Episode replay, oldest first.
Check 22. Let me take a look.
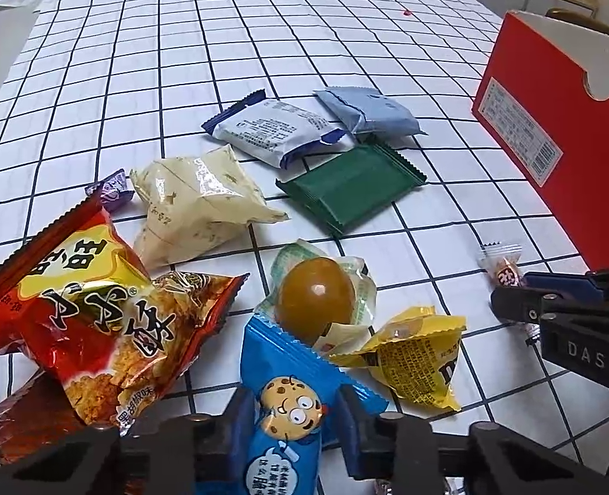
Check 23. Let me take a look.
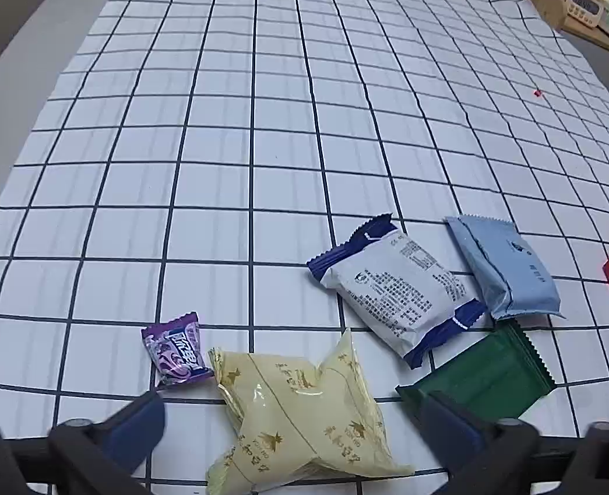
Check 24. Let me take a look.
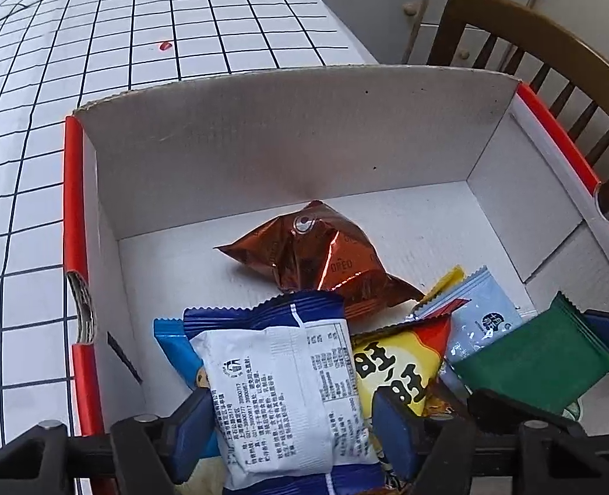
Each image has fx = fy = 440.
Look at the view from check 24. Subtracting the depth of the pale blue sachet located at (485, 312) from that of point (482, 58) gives forty-nine centimetres.
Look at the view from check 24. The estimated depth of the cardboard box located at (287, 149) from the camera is twenty-six centimetres.
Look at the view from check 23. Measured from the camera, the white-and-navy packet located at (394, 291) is twenty-two centimetres away.
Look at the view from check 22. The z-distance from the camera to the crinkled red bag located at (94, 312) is fifteen centimetres.
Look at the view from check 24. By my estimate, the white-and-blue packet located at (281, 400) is fifteen centimetres from the camera.
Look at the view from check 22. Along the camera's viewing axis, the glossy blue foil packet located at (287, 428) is fourteen centimetres out.
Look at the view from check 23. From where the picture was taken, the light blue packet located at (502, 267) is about twenty-four centimetres away.
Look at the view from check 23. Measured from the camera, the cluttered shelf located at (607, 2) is sixty-four centimetres away.
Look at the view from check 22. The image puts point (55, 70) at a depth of thirty-seven centimetres.
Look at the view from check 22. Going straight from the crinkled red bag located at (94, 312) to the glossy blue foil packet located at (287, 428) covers nine centimetres.
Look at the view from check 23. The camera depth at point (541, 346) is twenty-four centimetres.
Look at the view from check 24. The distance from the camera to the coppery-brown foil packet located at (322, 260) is twenty-two centimetres.
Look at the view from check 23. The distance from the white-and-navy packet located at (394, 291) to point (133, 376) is fourteen centimetres.
